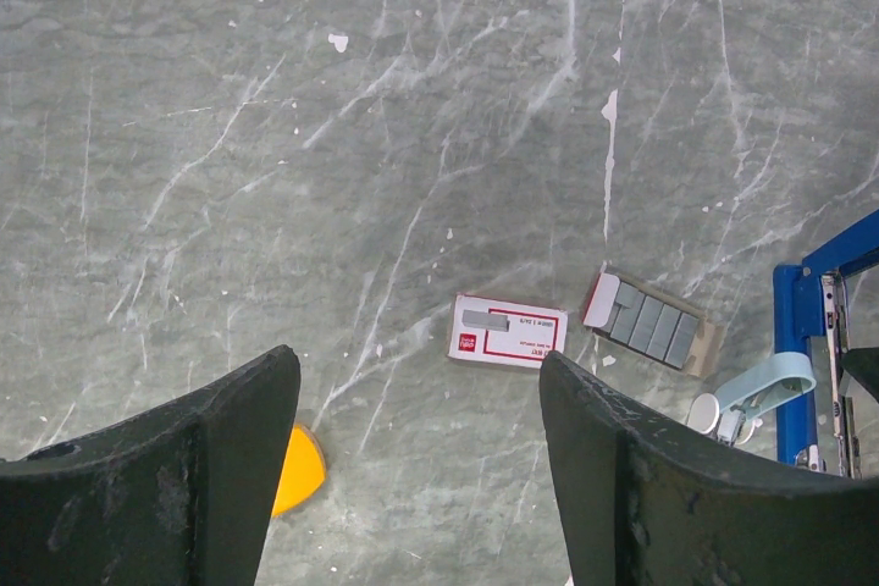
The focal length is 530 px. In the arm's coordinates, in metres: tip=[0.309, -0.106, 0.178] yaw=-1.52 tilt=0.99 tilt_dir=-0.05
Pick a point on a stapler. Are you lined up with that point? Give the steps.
Stapler: at (811, 311)
Spot straight below the gripper: (387, 350)
Offset right in the image ~ 0.268 m
Offset up in the image ~ 0.026 m
Image right, in the arm's axes = (cos(yaw), sin(yaw)) = (cos(-1.52), sin(-1.52)) = (0.051, -0.999)
Image up, in the arm's axes = (-sin(yaw), cos(yaw)) = (0.999, 0.051)
Move = offset right * image right + offset up * image up = 0.268 * (0.051, -0.999) + 0.026 * (0.999, 0.051) = (0.040, -0.266) m
New position = tip + move = (0.309, -0.106) + (0.040, -0.266) = (0.349, -0.372) m
Distance to move = sqrt(0.040**2 + (-0.266)**2) = 0.269 m
Lined up (within 0.02 m)? 0.269 >= 0.02, so no
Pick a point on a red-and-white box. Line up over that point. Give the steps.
Red-and-white box: at (508, 331)
Spot straight below the gripper: (387, 350)
Offset right in the image ~ 0.070 m
Offset up in the image ~ 0.012 m
Image right, in the arm's axes = (cos(yaw), sin(yaw)) = (cos(-1.52), sin(-1.52)) = (0.051, -0.999)
Image up, in the arm's axes = (-sin(yaw), cos(yaw)) = (0.999, 0.051)
Move = offset right * image right + offset up * image up = 0.070 * (0.051, -0.999) + 0.012 * (0.999, 0.051) = (0.016, -0.069) m
New position = tip + move = (0.309, -0.106) + (0.016, -0.069) = (0.325, -0.175) m
Distance to move = sqrt(0.016**2 + (-0.069)**2) = 0.071 m
Lined up before moving (within 0.02 m)? 0.071 >= 0.02, so no
